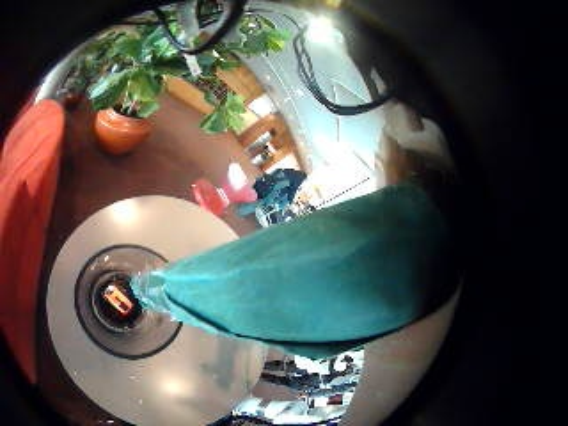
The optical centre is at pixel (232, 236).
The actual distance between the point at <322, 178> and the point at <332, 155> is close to 1.00m.
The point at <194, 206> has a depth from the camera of 0.59m.
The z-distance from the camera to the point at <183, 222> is 0.51m.
